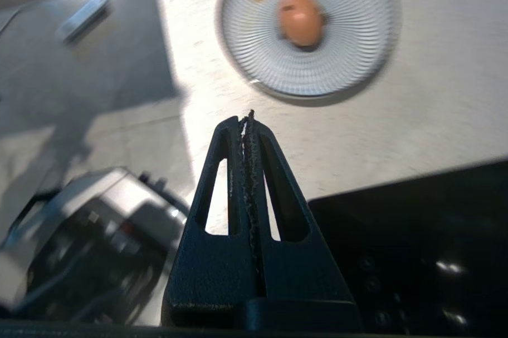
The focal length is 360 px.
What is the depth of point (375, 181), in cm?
35.1
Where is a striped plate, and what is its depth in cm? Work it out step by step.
Location: (350, 58)
Edge pixels: (219, 23), (400, 23)
Apparent size = 400 - 219 = 181 px
Real size ≈ 19.0 cm
Depth = focal length * real size / apparent size = 360 * 19.0 / 181 = 37.8 cm
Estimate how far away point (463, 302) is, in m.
0.32
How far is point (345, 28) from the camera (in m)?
0.37
